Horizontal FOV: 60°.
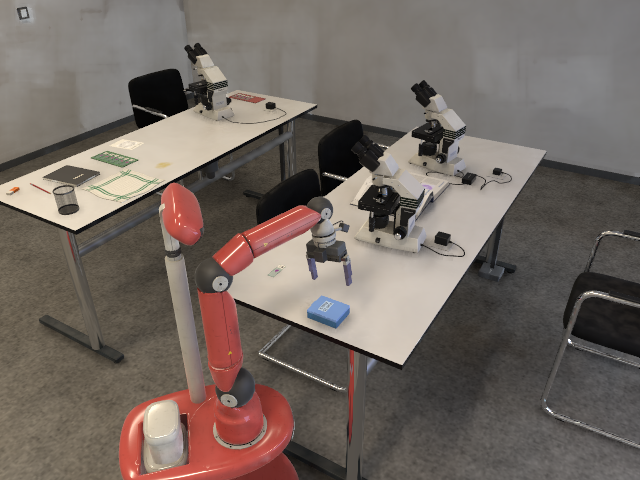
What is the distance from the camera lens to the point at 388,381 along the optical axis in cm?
250.2

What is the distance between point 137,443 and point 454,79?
3.837 metres

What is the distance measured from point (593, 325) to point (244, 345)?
154.2cm

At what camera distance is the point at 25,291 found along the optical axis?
10.193 feet

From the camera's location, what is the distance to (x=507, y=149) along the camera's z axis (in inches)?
113.34

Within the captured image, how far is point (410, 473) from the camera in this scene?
6.890 feet

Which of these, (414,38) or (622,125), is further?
(414,38)

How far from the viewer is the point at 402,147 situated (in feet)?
9.565

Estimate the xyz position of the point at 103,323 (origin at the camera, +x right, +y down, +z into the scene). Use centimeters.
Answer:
(-111.6, 43.0, 286.5)

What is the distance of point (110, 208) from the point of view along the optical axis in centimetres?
231.8

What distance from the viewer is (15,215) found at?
12.677ft

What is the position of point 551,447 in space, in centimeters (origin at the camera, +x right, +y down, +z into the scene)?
(91.4, 81.9, 219.3)

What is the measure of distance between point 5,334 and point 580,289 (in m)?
2.722

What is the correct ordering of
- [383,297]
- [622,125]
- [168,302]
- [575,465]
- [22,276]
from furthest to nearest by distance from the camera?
[622,125]
[22,276]
[168,302]
[575,465]
[383,297]

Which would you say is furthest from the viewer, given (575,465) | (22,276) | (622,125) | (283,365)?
(622,125)

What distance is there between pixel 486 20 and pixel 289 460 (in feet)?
11.784

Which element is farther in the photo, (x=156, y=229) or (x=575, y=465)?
(x=156, y=229)

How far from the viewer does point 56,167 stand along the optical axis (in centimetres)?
268.2

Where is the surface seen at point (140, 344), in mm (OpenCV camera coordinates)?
(-880, 513, 2726)

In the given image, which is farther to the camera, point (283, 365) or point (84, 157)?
point (84, 157)

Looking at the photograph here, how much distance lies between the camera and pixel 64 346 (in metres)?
2.719

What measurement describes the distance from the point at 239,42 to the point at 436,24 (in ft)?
6.753

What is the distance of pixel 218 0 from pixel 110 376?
13.560 feet
